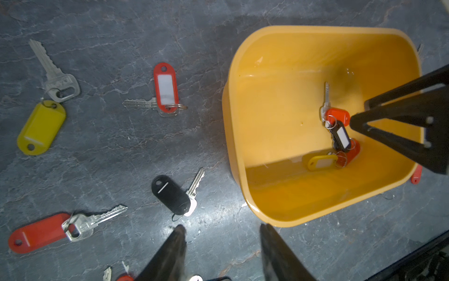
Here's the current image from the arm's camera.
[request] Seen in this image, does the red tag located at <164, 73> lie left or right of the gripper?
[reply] left
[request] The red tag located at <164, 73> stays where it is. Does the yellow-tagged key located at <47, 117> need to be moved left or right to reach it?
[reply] right
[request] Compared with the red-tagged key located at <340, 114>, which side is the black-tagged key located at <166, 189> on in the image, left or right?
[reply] left
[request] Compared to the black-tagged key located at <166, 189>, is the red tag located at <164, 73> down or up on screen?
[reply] up
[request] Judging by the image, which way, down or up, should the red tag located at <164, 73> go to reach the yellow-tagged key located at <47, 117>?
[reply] down
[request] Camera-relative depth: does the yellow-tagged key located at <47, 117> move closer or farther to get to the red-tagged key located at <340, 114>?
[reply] farther
